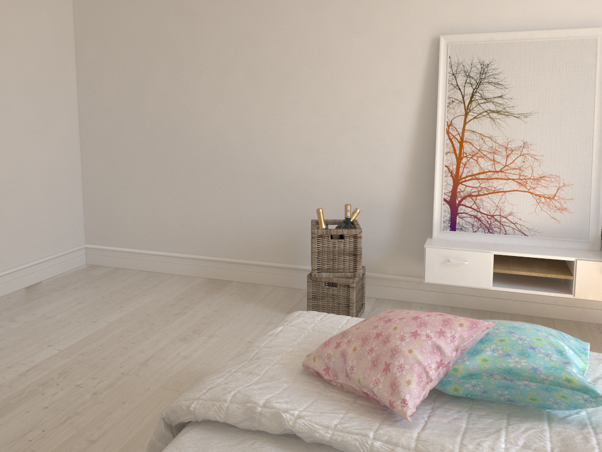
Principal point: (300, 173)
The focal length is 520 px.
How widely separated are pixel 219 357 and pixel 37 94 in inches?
89.5

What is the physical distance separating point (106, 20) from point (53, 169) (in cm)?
113

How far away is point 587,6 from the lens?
9.00 feet

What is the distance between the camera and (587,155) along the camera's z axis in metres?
2.74

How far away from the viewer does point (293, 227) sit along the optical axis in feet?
11.3

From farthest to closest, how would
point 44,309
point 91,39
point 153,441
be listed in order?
1. point 91,39
2. point 44,309
3. point 153,441

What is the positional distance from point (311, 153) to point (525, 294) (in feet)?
5.00

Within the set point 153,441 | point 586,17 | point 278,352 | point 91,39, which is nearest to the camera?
point 153,441

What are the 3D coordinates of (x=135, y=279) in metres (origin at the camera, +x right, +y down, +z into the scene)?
(-1.17, 0.75, 3.66)

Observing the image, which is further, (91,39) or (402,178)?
(91,39)

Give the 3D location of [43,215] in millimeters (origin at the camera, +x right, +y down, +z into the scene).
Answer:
(-1809, 291, 3648)

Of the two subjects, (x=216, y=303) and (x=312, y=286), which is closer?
(x=312, y=286)

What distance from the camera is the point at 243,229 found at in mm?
3569

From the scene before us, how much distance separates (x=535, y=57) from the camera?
2816 mm

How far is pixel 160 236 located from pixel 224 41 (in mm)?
1476

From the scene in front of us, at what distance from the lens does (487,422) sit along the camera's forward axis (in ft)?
3.66

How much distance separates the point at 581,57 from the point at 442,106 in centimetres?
74

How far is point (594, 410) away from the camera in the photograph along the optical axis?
1.18 m

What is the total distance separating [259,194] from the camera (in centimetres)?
350

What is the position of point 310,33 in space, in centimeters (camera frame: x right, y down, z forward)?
(6, -88, 326)

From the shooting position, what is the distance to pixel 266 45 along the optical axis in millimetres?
3364

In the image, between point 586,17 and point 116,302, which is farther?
point 116,302

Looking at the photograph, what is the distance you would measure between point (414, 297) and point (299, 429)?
2.28 metres
